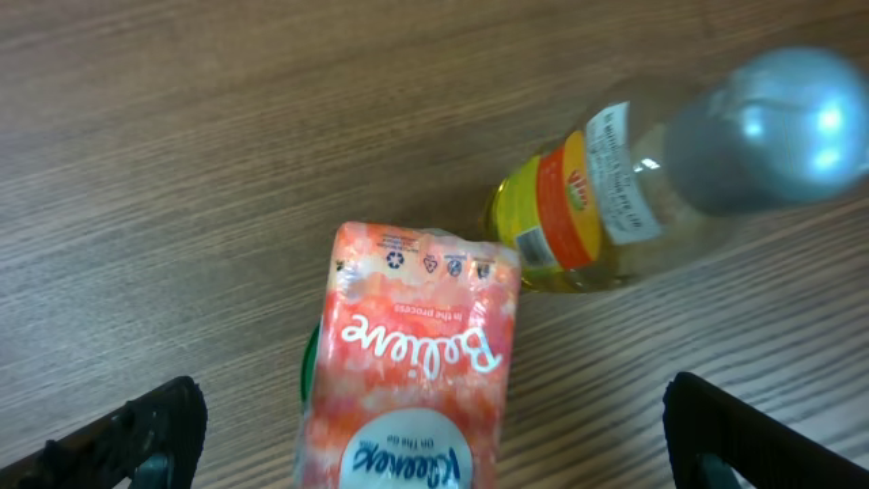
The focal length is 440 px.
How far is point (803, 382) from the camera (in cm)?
25.8
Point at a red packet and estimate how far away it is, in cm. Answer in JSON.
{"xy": [405, 405], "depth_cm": 11.9}
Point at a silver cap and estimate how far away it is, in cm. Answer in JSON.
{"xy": [767, 140], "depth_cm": 8.1}
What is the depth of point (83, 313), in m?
0.210
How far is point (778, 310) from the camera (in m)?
0.261
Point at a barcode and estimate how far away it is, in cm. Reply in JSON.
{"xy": [532, 245], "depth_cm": 17.1}
